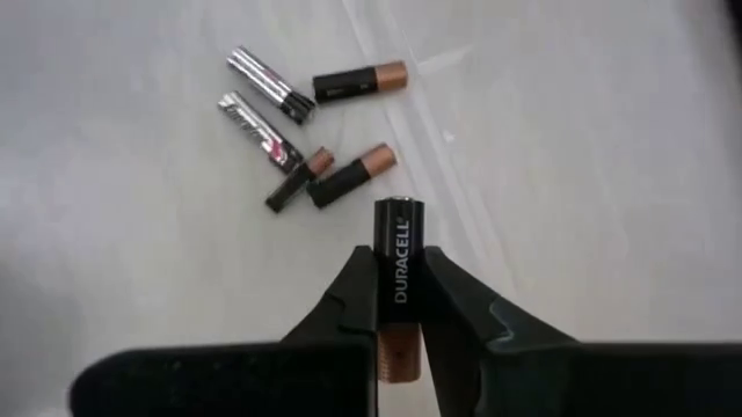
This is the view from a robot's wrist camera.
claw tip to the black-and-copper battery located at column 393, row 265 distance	16 millimeters
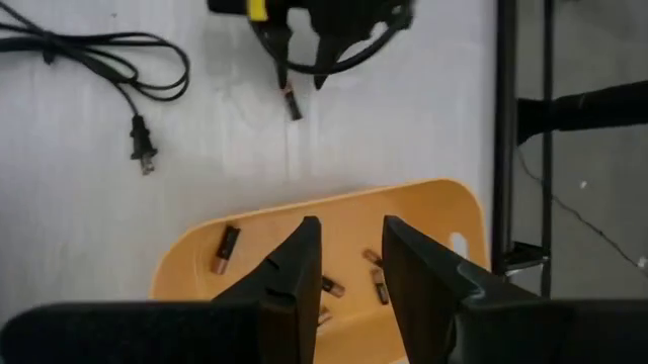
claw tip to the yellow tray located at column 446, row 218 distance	255 millimeters
